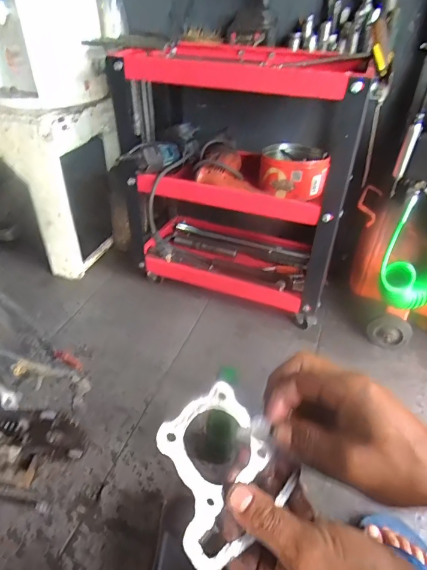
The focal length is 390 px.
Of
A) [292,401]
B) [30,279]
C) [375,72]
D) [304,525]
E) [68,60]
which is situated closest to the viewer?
[304,525]

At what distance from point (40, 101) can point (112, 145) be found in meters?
0.247

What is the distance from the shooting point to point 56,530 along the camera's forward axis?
603 mm

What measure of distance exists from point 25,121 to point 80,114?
5.46 inches

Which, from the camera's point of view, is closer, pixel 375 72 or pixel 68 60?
pixel 375 72

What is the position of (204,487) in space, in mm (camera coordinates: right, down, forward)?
(-6, 133, 258)

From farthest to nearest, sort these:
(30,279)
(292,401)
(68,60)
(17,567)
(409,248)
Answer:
(30,279)
(68,60)
(409,248)
(17,567)
(292,401)

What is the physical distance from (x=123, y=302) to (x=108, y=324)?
87mm

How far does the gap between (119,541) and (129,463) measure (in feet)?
0.401

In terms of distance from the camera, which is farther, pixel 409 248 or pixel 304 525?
pixel 409 248

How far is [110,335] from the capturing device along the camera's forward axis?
3.097 ft

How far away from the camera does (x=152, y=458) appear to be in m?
0.698

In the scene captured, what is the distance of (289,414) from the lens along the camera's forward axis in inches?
11.52

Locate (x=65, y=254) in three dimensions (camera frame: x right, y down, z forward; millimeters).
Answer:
(-395, -81, 1042)

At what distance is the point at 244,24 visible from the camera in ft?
2.955

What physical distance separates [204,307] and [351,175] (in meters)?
0.461

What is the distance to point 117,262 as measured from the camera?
3.898 feet

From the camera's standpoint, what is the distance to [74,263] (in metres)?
1.058

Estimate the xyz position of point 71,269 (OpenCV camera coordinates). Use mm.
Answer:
(-385, -43, 1063)

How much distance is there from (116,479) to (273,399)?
0.485m

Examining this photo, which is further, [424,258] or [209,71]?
[424,258]

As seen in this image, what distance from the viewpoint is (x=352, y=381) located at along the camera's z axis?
0.271 m
